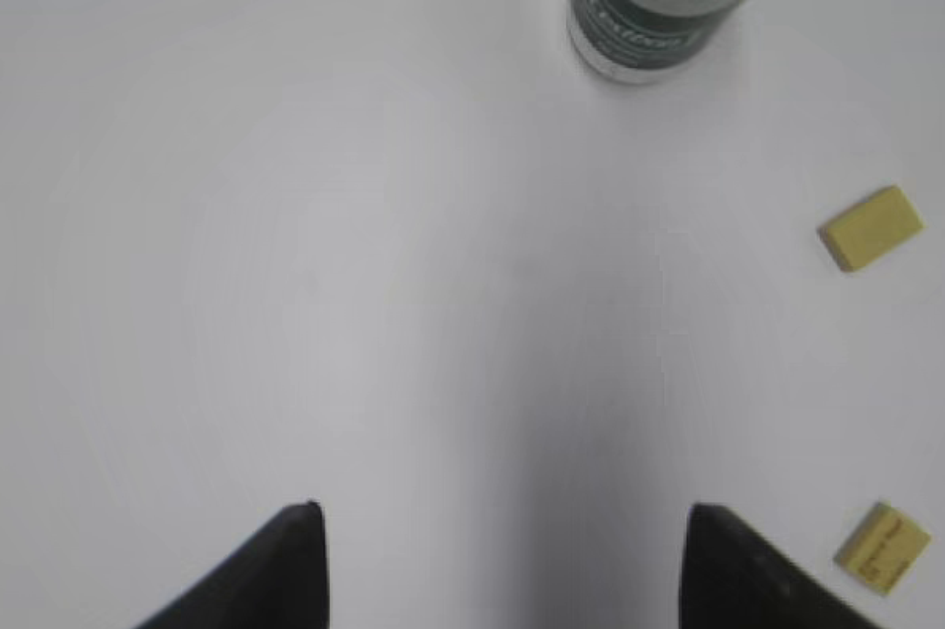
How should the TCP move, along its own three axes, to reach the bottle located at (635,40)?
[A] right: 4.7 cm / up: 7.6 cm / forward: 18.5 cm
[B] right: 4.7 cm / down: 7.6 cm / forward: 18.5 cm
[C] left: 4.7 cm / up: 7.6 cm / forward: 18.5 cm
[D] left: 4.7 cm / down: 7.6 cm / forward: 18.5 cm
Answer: [A] right: 4.7 cm / up: 7.6 cm / forward: 18.5 cm
